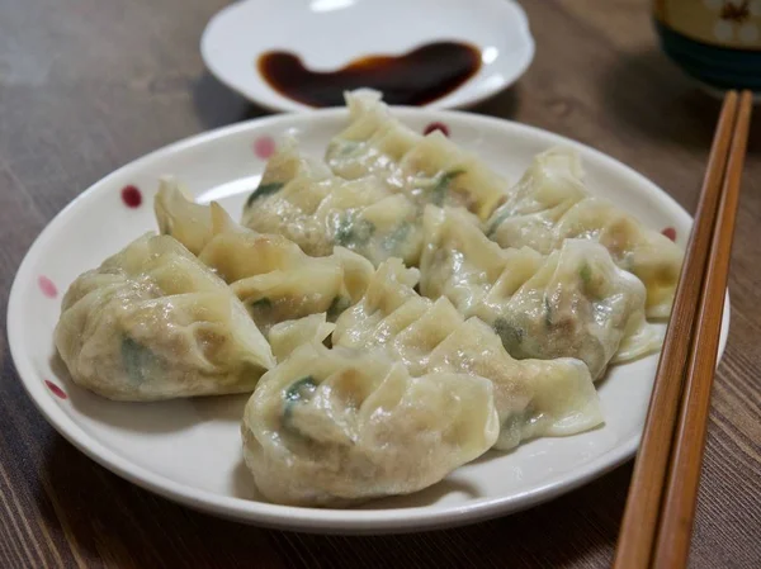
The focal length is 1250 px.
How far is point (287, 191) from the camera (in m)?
0.425
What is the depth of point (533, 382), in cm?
35.3
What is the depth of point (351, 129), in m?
0.465
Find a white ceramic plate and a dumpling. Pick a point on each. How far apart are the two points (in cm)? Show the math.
White ceramic plate: at (211, 427), depth ≈ 35.9 cm
Dumpling: at (469, 352), depth ≈ 35.6 cm
Gap across the image ≈ 7.7 cm
Depth gap = 35.9 − 35.6 = 0.3 cm
Straight-line distance = √(gap across the image² + depth gap²) = √(7.7² + 0.3²) = 7.7 cm
